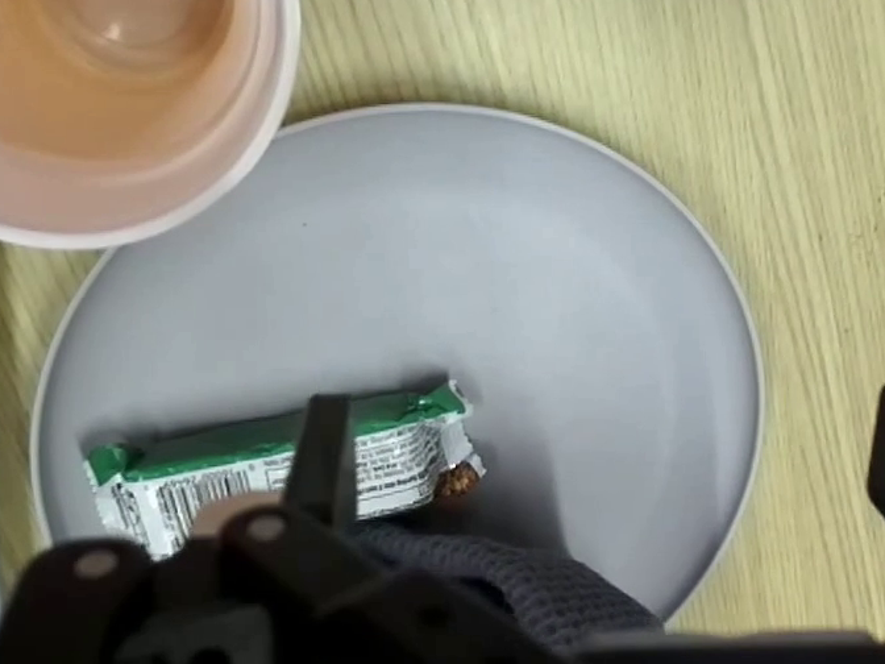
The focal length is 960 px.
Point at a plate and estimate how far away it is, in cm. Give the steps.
Location: (503, 252)
Opposite edges: (72, 299), (761, 387)
Size in pixels = √((761 - 72)² + (387 - 299)²) = 695 px
Physical size ≈ 24.7 cm
Distance = focal length · physical size / size in pixels = 960 · 24.7 / 695 = 34.1 cm
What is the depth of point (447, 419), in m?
0.344
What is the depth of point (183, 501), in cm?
32.8
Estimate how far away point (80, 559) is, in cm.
10.6
